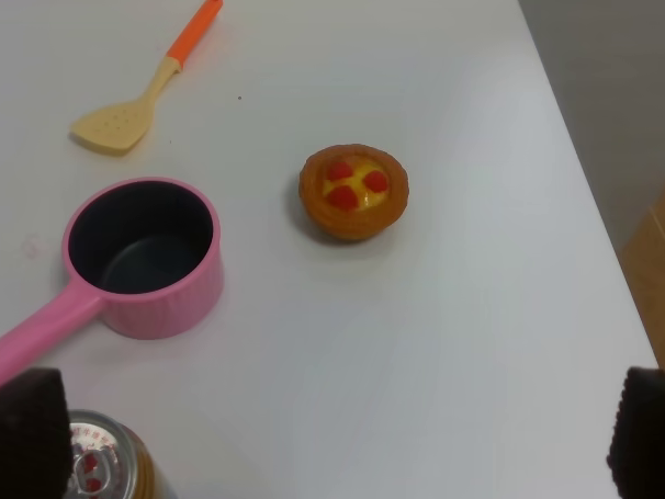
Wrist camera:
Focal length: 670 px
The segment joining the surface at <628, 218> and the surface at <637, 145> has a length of 178 millimetres.
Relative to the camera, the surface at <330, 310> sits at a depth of 435 millimetres.
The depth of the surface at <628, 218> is 1239 millimetres.
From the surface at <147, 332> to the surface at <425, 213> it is 215 millimetres.
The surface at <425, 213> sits 493 millimetres from the camera.
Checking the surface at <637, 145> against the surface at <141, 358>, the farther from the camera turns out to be the surface at <637, 145>.
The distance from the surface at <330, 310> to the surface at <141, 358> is 121 millimetres.
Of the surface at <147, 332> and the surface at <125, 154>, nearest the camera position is the surface at <147, 332>.
